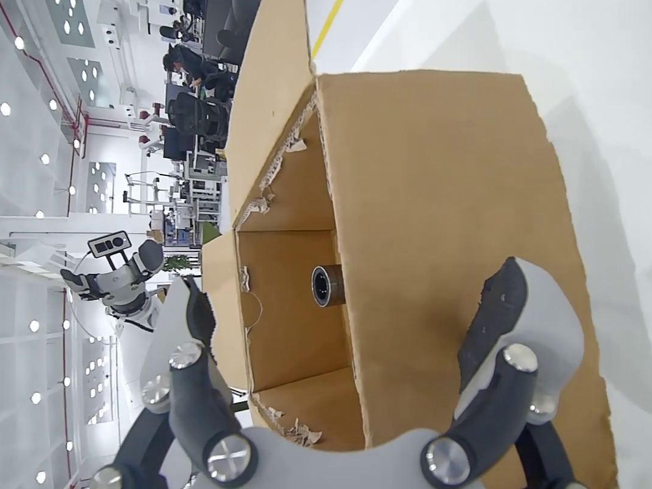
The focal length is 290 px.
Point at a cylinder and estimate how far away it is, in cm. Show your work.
Position in the image: (323, 286)
Endpoints: (325, 265), (329, 306)
Size in the image = sqrt((329 - 325)**2 + (306 - 265)**2) = 41 px
True size ~ 4.8 cm
Distance from the camera = focal length * true size / size in the image = 290 * 4.8 / 41 = 34.0 cm
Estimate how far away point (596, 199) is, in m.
0.17
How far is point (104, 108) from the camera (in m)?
5.53
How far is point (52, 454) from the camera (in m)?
4.93
